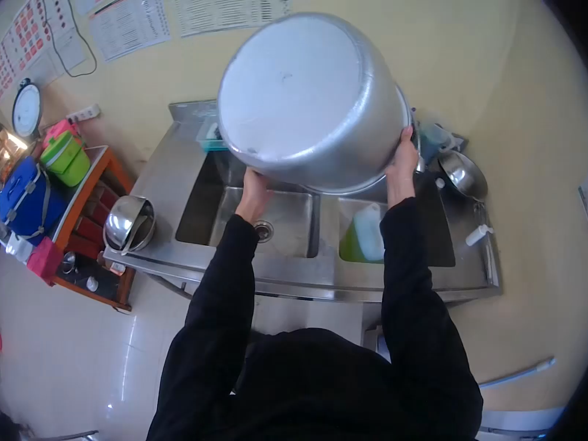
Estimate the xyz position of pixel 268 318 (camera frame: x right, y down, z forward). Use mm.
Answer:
(-147, 613, 1325)

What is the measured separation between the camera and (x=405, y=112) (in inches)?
15.56

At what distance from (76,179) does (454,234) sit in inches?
66.89

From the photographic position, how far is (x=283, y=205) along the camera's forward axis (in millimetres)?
1054

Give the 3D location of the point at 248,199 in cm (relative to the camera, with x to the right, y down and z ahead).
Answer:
(-8.2, -3.8, 40.7)

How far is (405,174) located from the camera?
0.369m

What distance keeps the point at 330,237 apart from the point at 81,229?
1.576m

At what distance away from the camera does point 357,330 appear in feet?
3.904

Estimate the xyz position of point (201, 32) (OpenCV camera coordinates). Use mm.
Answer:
(-317, -696, 567)

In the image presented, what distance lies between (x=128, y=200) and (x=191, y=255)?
0.901ft

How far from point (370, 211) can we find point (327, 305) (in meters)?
0.749

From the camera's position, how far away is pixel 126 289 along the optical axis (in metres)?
1.203

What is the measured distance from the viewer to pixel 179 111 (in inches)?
33.47

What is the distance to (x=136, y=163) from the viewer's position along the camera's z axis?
4.125 ft

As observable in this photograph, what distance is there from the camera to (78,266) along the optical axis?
115.3 centimetres

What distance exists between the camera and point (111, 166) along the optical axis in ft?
3.102
